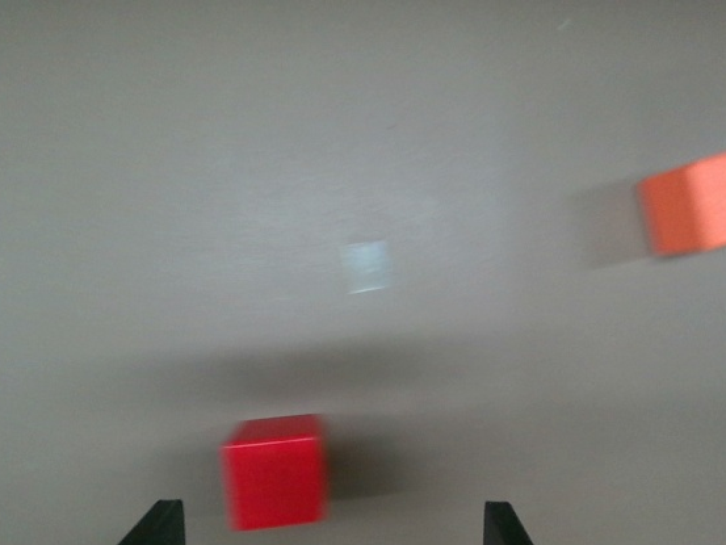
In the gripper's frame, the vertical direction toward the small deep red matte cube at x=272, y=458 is down.
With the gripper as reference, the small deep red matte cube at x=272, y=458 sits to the left.
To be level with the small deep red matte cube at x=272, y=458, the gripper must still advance 10.6 centimeters.
